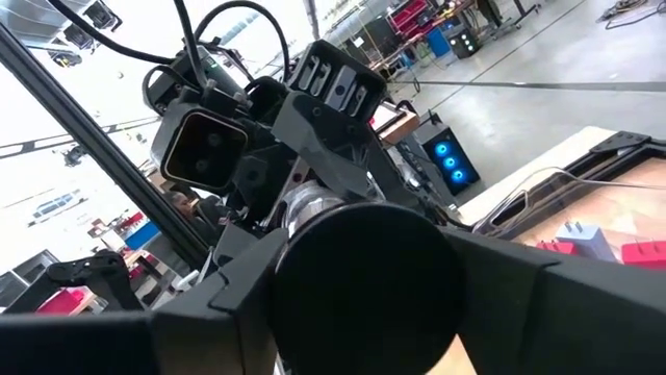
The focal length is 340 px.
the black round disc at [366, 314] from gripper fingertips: 3.4 centimetres
